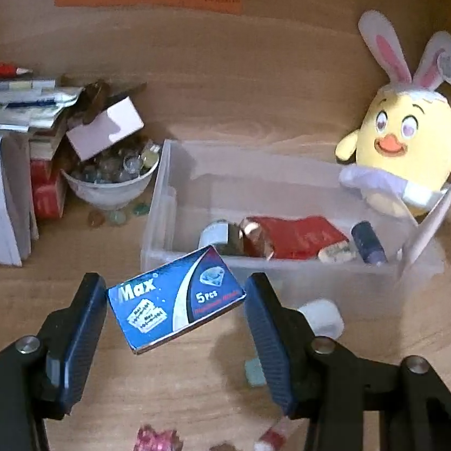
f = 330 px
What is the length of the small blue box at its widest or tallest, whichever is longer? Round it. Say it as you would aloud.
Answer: Five centimetres.
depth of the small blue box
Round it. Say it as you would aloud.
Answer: Eleven centimetres.
